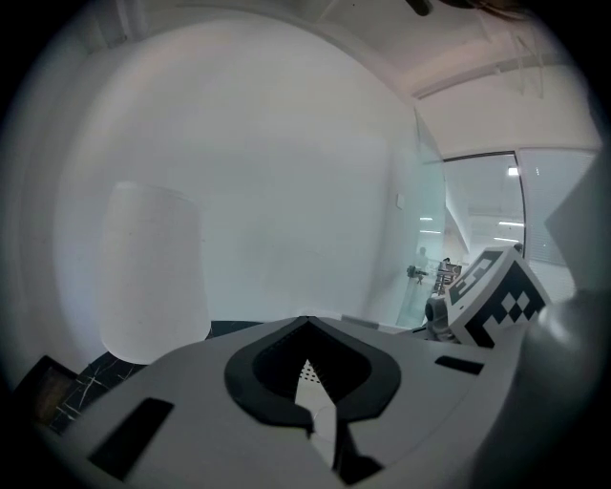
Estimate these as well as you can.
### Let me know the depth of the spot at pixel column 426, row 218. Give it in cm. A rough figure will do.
96

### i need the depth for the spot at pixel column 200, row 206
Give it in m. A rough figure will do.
0.41

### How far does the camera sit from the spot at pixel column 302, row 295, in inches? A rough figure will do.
24

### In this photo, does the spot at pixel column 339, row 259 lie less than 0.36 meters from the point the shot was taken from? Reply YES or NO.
NO

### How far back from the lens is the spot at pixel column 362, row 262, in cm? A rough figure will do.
75

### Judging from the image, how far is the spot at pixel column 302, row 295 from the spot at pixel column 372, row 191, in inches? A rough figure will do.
26

